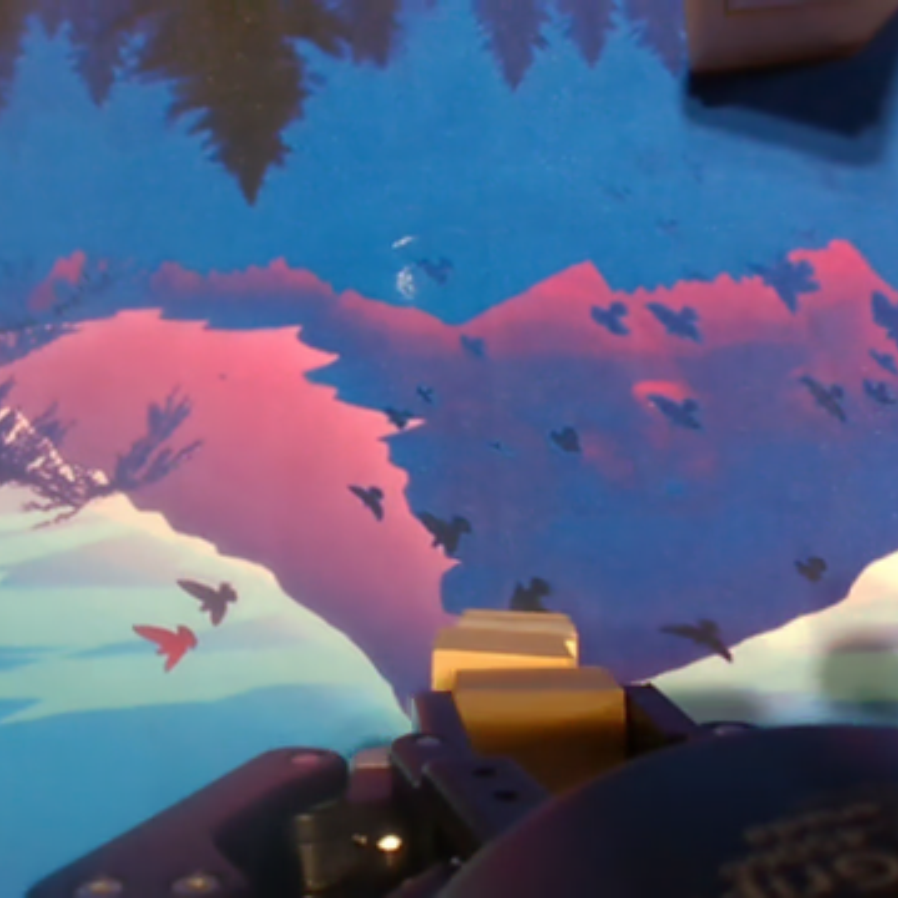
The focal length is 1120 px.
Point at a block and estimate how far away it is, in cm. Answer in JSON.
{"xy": [821, 38], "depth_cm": 32.6}
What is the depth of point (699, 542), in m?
0.35
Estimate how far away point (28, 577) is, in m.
0.37
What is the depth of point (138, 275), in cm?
36.2
